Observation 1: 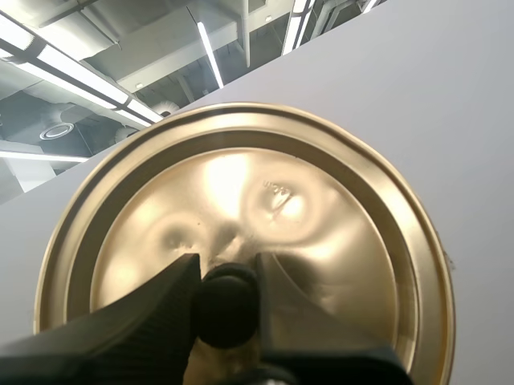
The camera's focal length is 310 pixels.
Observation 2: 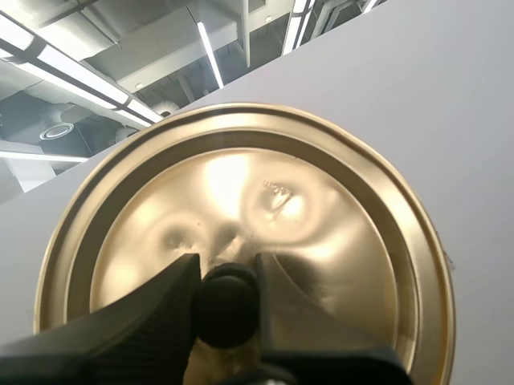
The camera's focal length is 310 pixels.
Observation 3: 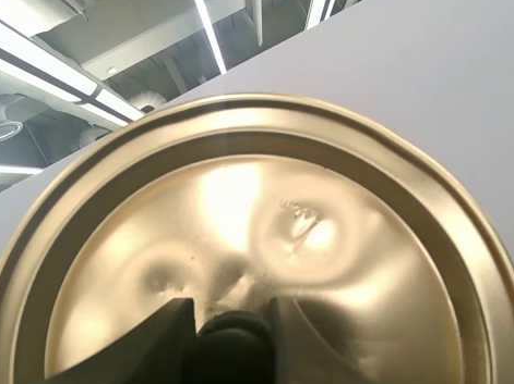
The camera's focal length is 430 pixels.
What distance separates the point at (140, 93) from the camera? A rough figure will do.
About 2046 millimetres.
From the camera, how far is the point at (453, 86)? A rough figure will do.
Depth: 341 millimetres.
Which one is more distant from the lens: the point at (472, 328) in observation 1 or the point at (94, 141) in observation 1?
The point at (94, 141) in observation 1 is the farther one.
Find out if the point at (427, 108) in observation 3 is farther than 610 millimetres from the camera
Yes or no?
no
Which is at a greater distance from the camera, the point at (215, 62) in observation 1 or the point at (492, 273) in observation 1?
The point at (215, 62) in observation 1 is the farther one.
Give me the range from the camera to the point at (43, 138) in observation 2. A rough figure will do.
Approximately 1609 millimetres.
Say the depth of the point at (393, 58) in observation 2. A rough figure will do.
About 355 millimetres from the camera.
